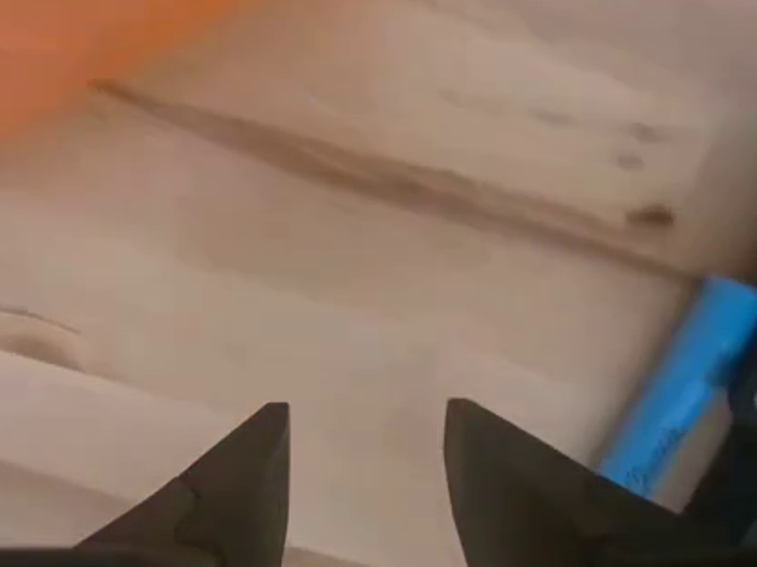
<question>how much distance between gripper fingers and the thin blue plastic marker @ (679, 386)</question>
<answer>13.5 centimeters, roughly.</answer>
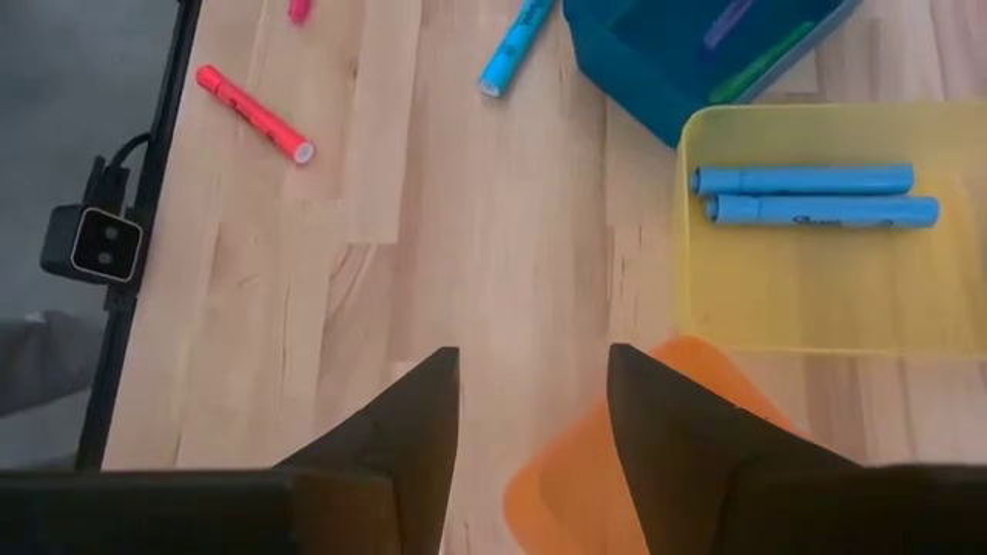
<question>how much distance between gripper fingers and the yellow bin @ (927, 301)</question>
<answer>29.6 centimeters, roughly.</answer>
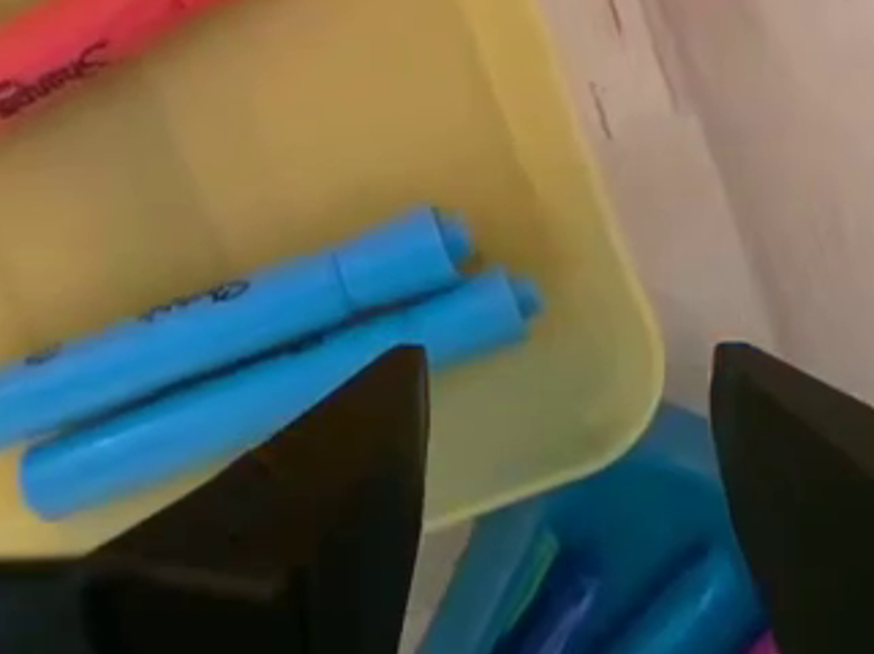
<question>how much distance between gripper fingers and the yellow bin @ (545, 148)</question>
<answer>10.0 centimeters, roughly.</answer>
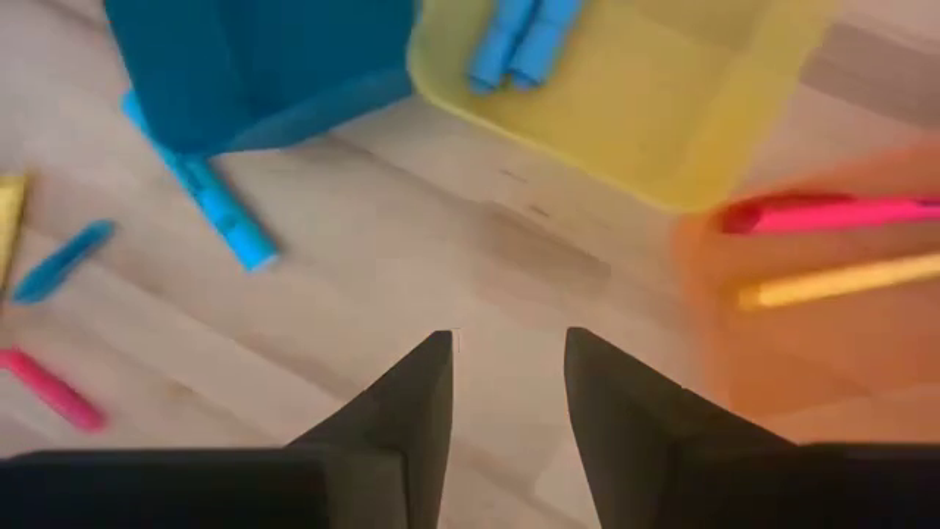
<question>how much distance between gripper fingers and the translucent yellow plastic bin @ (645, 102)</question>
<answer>16.8 centimeters, roughly.</answer>
